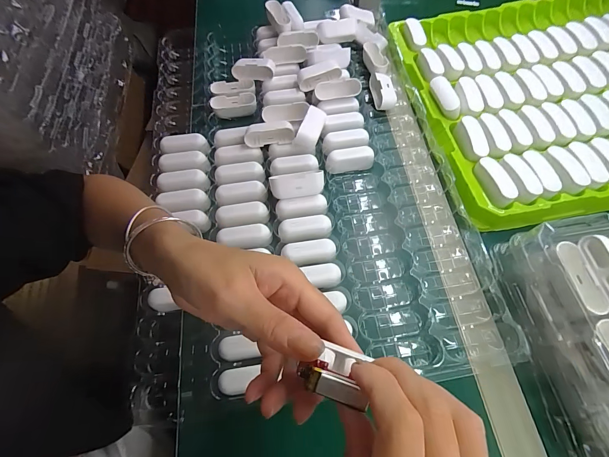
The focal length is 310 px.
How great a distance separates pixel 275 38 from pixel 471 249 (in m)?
0.436

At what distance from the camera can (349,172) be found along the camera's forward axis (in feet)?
1.389

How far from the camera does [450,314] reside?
339 millimetres

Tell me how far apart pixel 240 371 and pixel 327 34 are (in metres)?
0.500

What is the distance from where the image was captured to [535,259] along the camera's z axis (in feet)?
1.030

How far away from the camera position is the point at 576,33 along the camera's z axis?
478mm

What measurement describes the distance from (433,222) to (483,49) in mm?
303

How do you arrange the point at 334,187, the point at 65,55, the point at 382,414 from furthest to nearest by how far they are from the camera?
the point at 65,55, the point at 334,187, the point at 382,414

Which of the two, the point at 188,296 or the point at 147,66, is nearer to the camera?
the point at 188,296

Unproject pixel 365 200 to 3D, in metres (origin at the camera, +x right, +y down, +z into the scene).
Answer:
(0.081, -0.037, 0.407)

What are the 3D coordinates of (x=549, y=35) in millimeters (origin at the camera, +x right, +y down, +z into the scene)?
(381, -300, 483)

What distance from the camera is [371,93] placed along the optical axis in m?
0.480

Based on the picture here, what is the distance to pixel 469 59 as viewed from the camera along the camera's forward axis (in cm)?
46.8

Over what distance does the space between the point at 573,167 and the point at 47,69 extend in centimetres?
94.9

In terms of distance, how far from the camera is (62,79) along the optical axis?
0.699m

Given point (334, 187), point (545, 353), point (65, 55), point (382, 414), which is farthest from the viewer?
point (65, 55)

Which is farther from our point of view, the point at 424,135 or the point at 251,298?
the point at 424,135

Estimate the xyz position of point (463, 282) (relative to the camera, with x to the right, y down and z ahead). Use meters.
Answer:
(0.180, 0.061, 0.352)

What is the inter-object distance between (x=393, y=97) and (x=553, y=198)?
249 millimetres

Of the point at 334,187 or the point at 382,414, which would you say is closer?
the point at 382,414

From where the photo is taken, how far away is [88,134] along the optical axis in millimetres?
804

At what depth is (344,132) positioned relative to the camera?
426 mm

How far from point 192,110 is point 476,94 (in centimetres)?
42.2
